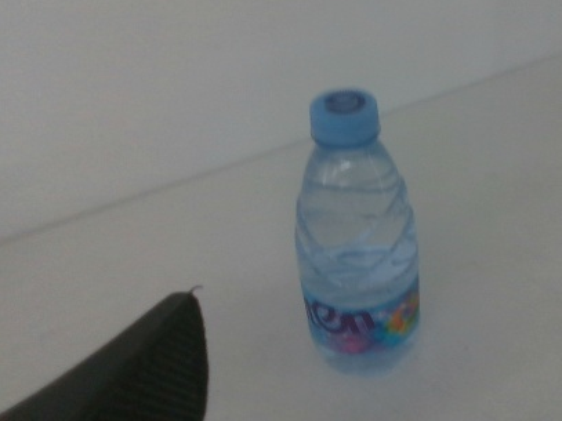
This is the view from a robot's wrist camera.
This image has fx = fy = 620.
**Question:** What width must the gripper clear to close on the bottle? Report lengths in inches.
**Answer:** 2.4in

